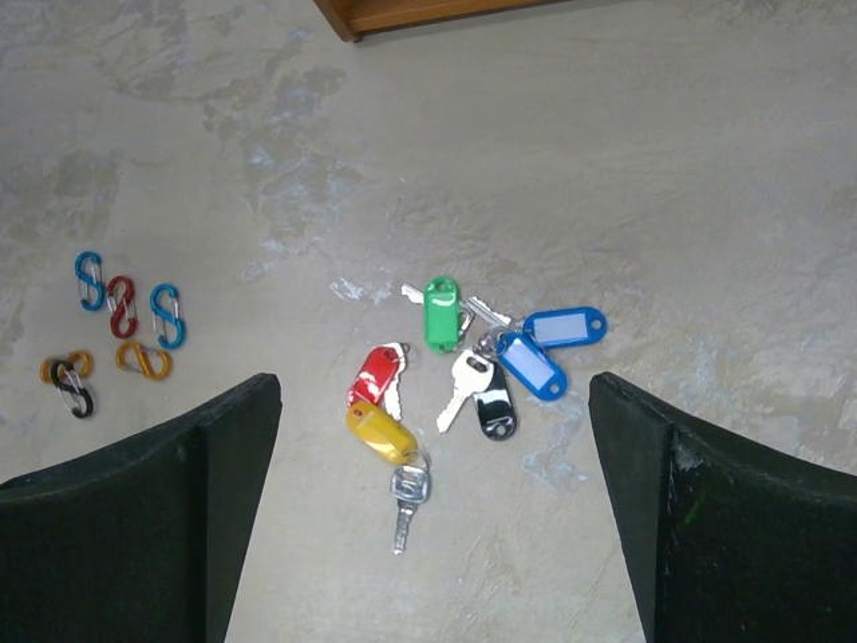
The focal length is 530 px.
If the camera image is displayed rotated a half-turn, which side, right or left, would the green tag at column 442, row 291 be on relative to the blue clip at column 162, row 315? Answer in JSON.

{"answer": "left"}

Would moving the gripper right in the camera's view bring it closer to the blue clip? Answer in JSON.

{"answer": "no"}

